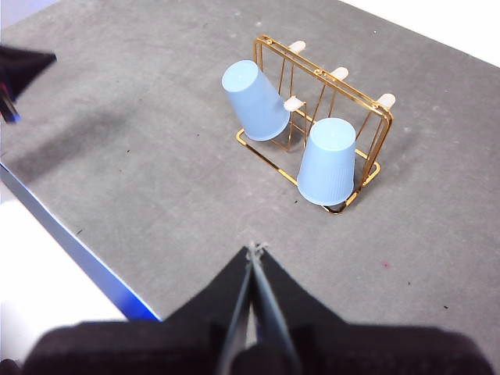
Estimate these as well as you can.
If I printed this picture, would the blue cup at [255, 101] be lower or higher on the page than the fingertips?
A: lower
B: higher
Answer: B
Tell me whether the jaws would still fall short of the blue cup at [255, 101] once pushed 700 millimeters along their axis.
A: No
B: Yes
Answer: A
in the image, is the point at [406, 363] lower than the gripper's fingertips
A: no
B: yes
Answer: B
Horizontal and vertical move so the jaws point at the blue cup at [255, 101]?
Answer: right 1 millimeter, up 10 millimeters
